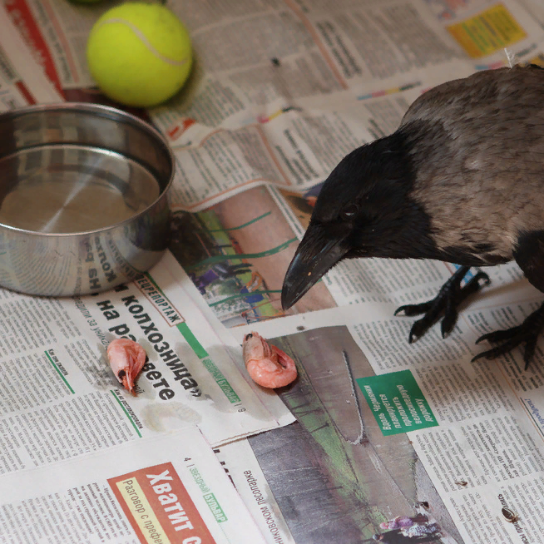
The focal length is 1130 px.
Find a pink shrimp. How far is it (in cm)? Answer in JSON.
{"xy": [126, 361], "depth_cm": 64.5}
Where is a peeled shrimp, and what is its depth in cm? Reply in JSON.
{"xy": [267, 363], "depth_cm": 65.2}
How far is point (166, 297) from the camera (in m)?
0.70
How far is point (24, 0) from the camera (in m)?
0.83
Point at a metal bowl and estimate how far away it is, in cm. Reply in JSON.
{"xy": [61, 198], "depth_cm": 72.6}
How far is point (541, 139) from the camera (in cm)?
61.0
